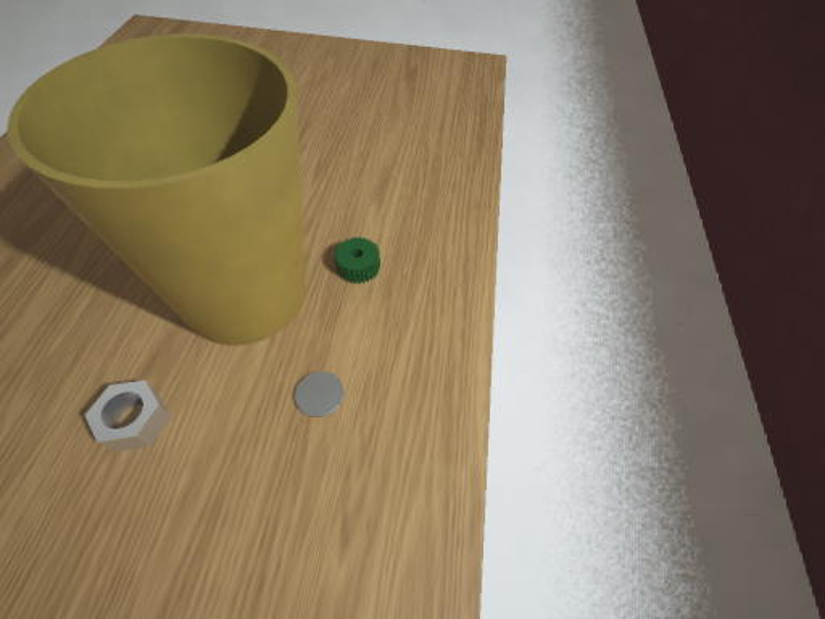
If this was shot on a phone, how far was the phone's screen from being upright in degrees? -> 55 degrees
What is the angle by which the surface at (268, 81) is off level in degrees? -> 83 degrees
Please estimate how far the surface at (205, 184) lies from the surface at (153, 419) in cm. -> 11.4 centimetres
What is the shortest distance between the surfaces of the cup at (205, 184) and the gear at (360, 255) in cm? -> 1.7 centimetres
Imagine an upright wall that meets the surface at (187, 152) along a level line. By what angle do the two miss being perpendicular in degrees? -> 83 degrees
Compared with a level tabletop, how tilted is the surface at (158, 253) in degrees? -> 83 degrees
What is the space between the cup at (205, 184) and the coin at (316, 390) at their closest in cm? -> 3.0 centimetres
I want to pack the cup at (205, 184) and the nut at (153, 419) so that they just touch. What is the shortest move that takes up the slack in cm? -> 3.1 centimetres
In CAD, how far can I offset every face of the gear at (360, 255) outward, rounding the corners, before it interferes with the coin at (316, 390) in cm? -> 5.6 centimetres
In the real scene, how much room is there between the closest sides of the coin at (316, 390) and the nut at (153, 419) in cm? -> 5.5 centimetres
